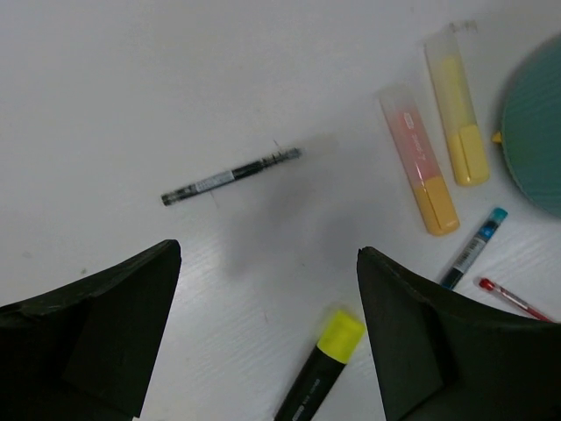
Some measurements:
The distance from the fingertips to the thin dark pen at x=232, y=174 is 12.7 cm.
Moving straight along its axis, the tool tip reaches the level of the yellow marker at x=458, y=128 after 13.6 cm.
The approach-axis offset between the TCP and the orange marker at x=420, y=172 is 11.0 cm.
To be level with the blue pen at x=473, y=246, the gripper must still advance 6.9 cm.
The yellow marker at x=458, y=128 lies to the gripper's right.
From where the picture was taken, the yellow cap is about 25.9 cm away.
